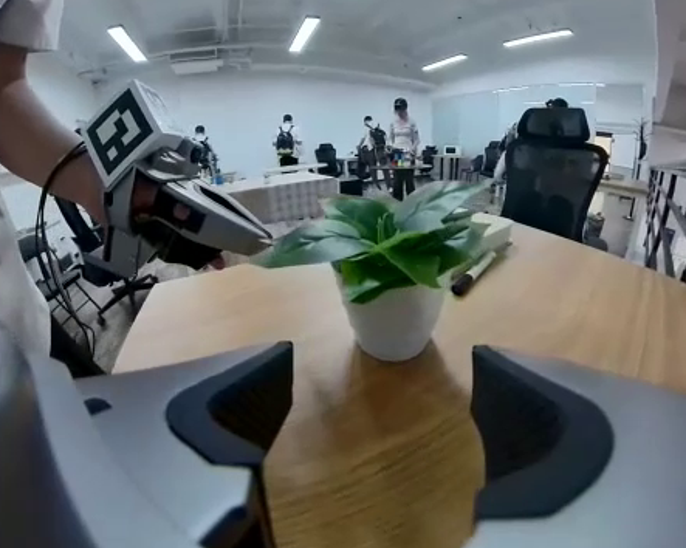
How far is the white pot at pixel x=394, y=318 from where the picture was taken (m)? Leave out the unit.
0.17

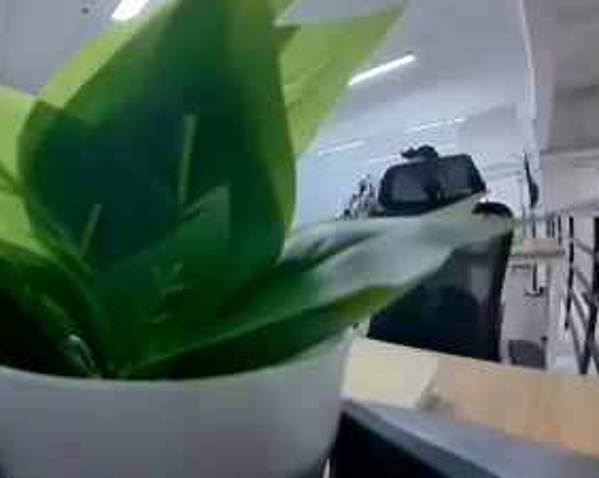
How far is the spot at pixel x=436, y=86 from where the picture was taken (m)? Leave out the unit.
4.73

